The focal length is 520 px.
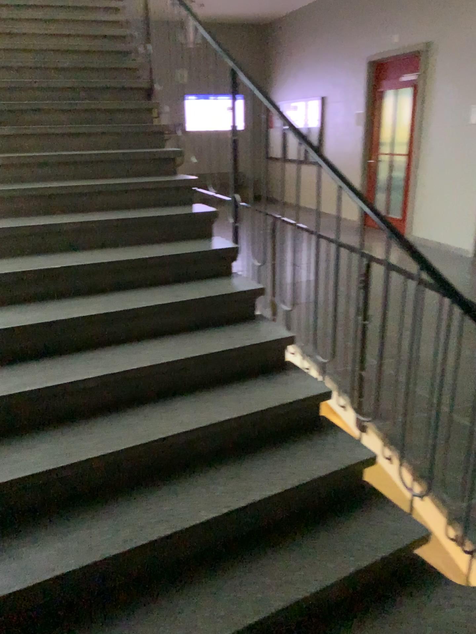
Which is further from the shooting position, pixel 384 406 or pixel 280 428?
pixel 384 406

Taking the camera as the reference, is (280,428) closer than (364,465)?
No

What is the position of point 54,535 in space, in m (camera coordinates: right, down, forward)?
(-0.59, 0.72, 1.68)

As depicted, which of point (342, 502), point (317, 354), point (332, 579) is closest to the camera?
point (332, 579)

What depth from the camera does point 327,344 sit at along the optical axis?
3.59 m

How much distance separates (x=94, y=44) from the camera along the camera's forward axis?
449 cm

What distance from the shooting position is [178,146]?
3.49 m

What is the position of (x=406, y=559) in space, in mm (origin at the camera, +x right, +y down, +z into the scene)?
(614, 905, 1894)

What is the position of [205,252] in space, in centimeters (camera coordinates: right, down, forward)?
(-17, -31, 284)

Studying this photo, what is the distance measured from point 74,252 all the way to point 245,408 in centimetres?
127

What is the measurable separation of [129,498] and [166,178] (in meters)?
2.11

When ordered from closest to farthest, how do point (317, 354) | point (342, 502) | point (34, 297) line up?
1. point (342, 502)
2. point (34, 297)
3. point (317, 354)

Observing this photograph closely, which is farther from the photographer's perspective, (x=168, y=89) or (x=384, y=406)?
(x=168, y=89)

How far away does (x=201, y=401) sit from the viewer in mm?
2205

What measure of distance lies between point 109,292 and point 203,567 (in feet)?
4.58

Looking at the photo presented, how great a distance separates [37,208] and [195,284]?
3.47ft

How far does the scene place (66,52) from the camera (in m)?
4.34

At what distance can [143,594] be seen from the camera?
164 cm

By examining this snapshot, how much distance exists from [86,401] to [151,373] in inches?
11.1

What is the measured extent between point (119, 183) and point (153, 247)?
65cm

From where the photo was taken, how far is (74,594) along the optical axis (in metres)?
1.62

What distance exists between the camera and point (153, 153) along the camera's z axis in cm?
360

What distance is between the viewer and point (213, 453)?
209cm
